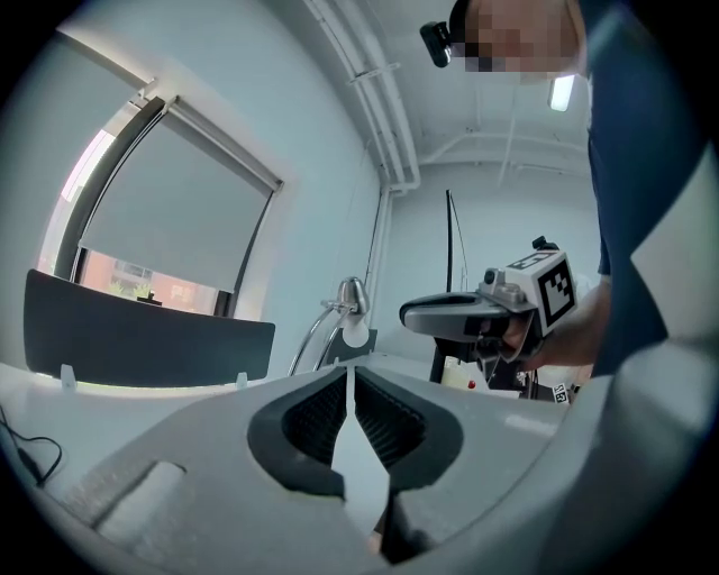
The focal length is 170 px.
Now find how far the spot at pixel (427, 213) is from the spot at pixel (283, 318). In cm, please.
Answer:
188.6 centimeters
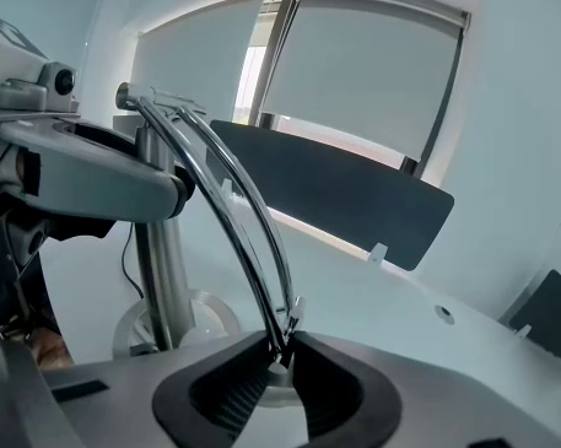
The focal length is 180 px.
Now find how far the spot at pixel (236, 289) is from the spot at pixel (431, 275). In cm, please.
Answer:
59.8 centimeters
